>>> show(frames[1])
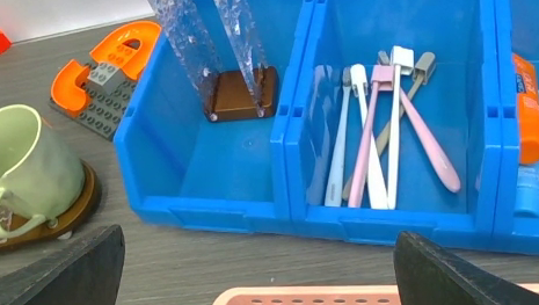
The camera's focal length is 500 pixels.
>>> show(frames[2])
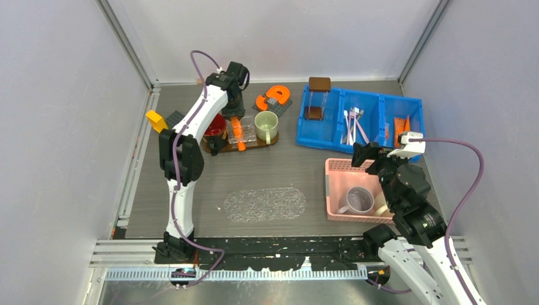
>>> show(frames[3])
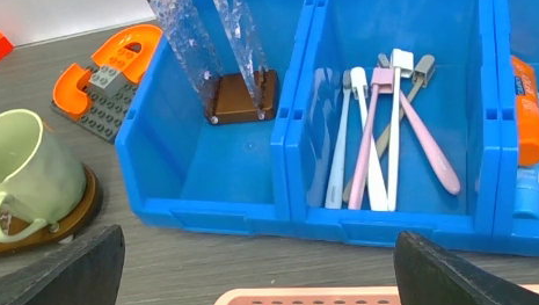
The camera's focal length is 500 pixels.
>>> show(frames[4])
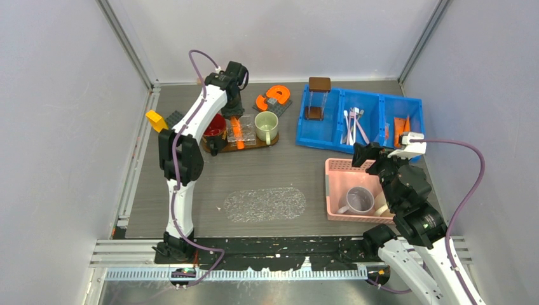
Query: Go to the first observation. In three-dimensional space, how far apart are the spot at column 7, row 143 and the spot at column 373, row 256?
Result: The vector from the spot at column 7, row 143 to the spot at column 373, row 256 has a length of 37.3 cm.
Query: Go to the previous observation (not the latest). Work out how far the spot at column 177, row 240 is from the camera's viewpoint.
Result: The z-distance from the camera to the spot at column 177, row 240 is 49.0 cm.
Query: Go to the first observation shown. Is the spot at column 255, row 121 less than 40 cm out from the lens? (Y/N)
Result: N
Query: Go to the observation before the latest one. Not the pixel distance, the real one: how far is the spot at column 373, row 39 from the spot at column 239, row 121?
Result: The Euclidean distance from the spot at column 373, row 39 to the spot at column 239, row 121 measures 16.5 cm.
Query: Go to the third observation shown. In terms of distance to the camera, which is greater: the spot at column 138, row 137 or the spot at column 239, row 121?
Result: Between the spot at column 138, row 137 and the spot at column 239, row 121, the one lying at greater depth is the spot at column 239, row 121.
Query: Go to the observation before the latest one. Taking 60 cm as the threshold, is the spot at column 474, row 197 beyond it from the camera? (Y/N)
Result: N
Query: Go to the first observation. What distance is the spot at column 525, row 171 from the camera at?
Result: From where the picture was taken, the spot at column 525, row 171 is about 41.1 cm away.
